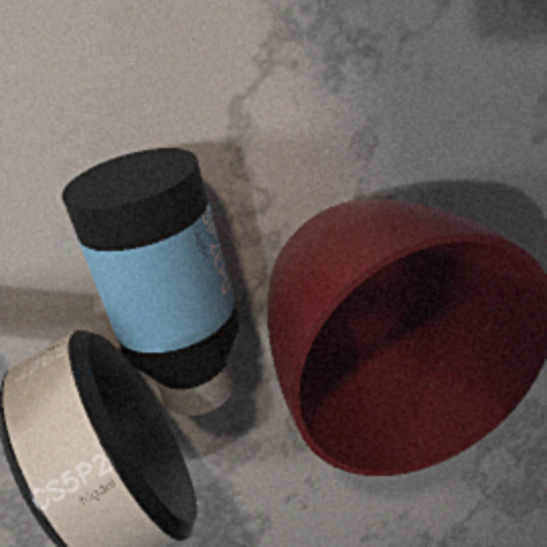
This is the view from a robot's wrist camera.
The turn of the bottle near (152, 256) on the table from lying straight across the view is 79°.
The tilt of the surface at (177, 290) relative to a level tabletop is 7°.
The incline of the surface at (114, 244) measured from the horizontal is 30°.
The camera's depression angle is 57°.
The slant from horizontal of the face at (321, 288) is 87°.
